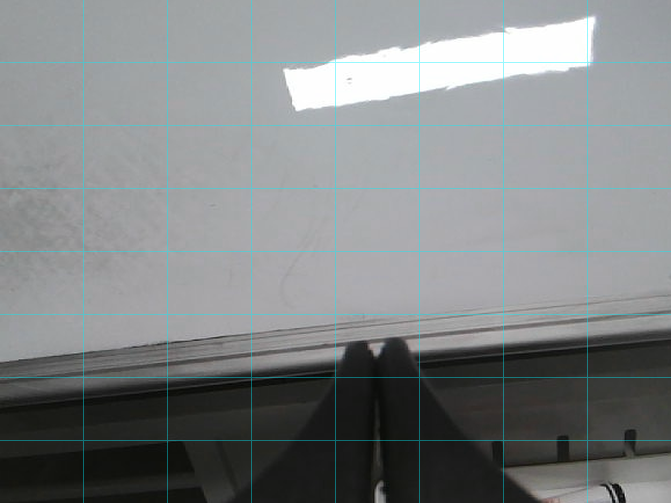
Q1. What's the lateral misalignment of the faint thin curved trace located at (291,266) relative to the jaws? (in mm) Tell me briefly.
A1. Best guess: 41mm to the left.

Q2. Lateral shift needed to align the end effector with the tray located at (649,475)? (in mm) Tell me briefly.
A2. 171mm to the right, more or less.

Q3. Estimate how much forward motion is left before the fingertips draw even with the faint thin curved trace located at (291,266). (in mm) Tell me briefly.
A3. Approximately 163mm.

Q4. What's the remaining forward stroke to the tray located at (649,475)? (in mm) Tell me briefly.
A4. Around 175mm to go.

